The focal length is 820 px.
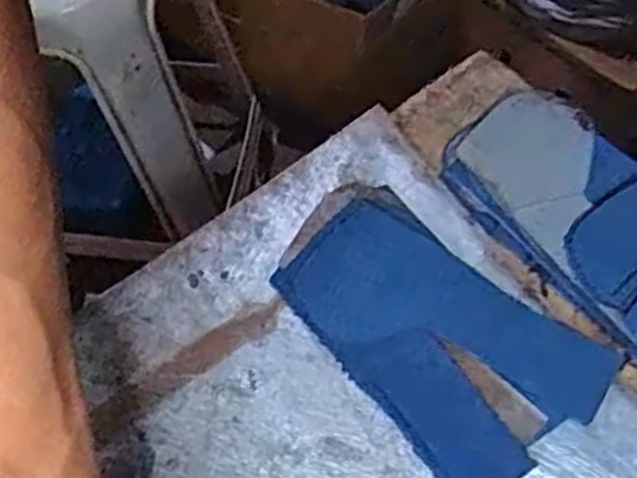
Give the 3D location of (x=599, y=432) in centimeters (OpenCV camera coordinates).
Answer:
(11.9, 8.2, 36.0)

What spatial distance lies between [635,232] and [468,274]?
7.7cm

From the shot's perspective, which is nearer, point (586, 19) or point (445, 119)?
point (445, 119)

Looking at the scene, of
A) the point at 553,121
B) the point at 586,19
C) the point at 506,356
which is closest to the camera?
the point at 506,356

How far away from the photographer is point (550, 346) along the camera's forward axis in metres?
0.37

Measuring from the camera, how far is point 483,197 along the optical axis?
0.40 metres

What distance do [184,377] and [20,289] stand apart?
146 millimetres

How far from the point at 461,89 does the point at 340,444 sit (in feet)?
0.66

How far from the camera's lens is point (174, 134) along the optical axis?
104.5 cm

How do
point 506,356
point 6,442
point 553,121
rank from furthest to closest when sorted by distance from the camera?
point 553,121 → point 506,356 → point 6,442

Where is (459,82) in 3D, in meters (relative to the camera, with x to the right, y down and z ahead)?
(0.076, -0.084, 0.448)

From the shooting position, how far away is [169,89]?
40.27 inches

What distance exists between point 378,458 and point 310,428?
0.104 ft

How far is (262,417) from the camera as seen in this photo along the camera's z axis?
0.37 meters

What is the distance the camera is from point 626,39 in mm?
1204

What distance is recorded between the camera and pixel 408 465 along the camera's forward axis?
358 mm

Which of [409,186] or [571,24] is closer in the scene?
[409,186]

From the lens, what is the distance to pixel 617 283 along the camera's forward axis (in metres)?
0.38

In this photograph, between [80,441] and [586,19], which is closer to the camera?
[80,441]

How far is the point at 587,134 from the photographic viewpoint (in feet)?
1.32

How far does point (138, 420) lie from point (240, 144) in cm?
115.7

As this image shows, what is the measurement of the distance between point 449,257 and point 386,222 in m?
0.03

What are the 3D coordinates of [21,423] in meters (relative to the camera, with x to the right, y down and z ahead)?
(-0.085, 0.053, 0.233)
